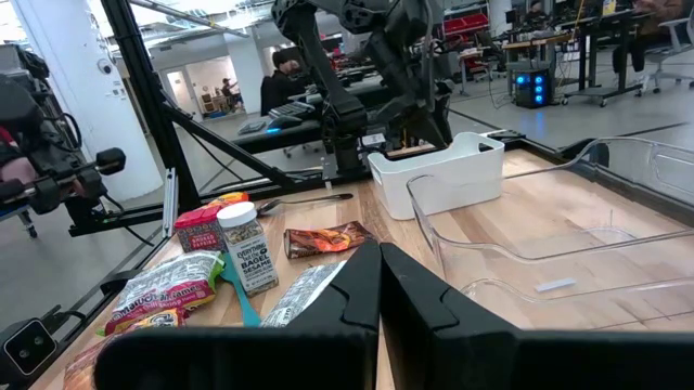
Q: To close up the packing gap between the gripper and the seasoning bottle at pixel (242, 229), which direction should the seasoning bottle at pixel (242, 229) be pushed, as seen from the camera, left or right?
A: right
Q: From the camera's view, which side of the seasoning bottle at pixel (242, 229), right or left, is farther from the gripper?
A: left
